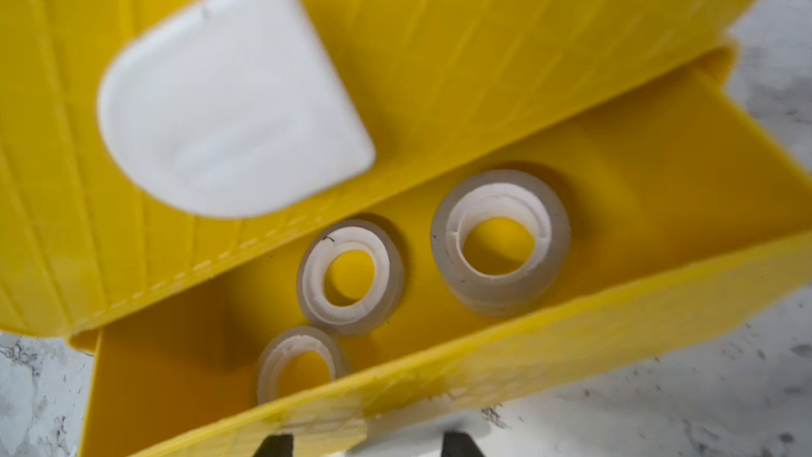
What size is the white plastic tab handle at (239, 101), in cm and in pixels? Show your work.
Physical size: about 3.6 cm
Edge pixels: (118, 164), (328, 57)
Apparent size = sqrt((328 - 118)^2 + (164 - 57)^2) = 236 px
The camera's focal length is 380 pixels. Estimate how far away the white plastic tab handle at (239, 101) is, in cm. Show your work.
Distance = focal length * physical size / apparent size = 380 * 3.6 / 236 = 5.8 cm
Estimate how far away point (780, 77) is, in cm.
21.2
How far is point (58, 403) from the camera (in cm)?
32.0
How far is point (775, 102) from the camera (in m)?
0.208
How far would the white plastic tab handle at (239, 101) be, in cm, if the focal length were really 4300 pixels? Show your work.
Distance = focal length * physical size / apparent size = 4300 * 3.6 / 236 = 65.6 cm
